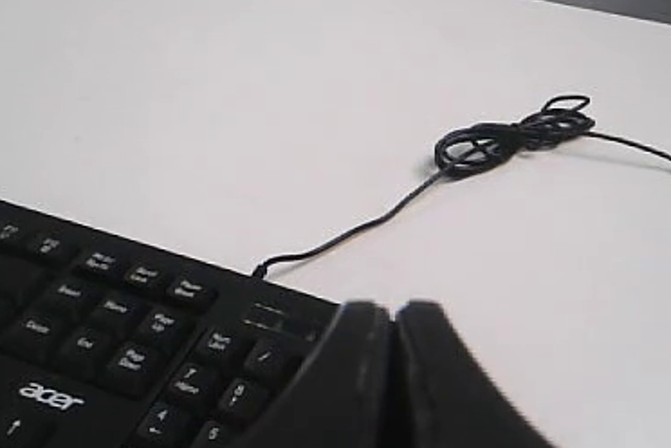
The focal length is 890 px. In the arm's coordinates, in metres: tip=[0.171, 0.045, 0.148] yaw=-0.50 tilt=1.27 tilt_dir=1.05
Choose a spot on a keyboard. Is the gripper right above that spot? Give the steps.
Keyboard: at (2, 362)
Spot straight below the gripper: below the image
Error right in the image ≈ -0.117 m
Error up in the image ≈ 0.129 m
Image right, in the arm's axes = (cos(yaw), sin(yaw)) = (cos(-0.50), sin(-0.50)) = (0.878, -0.479)
Image up, in the arm's axes = (-sin(yaw), cos(yaw)) = (0.479, 0.878)
Move = error right × image right + error up × image up = -0.117 × (0.878, -0.479) + 0.129 × (0.479, 0.878) = (-0.041, 0.169) m
Goal = tip + move = (0.171, 0.045) + (-0.041, 0.169) = (0.130, 0.214) m
Distance to move = √((-0.041)² + 0.169²) = 0.174 m
Lined up (within 0.02 m)? 0.174 ≥ 0.02, so no
